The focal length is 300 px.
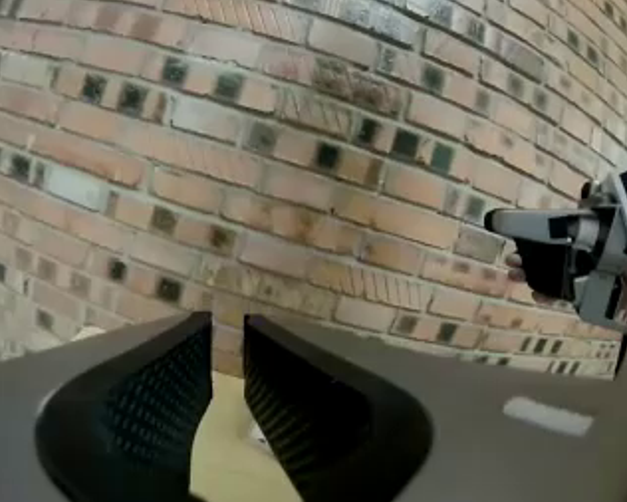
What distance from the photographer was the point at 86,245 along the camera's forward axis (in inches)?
17.00

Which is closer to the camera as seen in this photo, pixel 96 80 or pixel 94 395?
pixel 94 395

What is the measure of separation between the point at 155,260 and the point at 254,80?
34.7 centimetres

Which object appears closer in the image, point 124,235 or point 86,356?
point 86,356

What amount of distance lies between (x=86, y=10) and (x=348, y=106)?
0.485m

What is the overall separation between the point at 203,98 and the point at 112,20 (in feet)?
0.717

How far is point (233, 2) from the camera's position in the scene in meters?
0.352

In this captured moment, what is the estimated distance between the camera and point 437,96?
473mm

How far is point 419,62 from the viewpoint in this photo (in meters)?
0.448

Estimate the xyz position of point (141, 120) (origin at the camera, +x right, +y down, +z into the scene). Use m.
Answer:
(-0.265, -0.202, 0.384)

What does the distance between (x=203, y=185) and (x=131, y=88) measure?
203mm

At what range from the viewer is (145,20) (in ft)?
1.077

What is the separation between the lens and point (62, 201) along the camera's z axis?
0.396 m

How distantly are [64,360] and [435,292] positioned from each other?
0.611m

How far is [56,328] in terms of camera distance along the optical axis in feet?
1.553

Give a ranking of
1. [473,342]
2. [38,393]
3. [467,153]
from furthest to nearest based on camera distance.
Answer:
[473,342] → [467,153] → [38,393]

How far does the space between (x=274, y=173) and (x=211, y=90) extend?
0.168 m

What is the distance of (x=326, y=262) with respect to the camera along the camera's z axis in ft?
1.725

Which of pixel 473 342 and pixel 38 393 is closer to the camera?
pixel 38 393

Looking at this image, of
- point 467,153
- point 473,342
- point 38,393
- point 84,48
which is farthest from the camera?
point 473,342

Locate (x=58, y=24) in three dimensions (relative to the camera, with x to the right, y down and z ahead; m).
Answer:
(-0.421, -0.378, 0.286)

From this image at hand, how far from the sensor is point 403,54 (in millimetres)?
438

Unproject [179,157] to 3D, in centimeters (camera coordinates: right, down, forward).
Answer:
(-20.7, -14.3, 41.8)
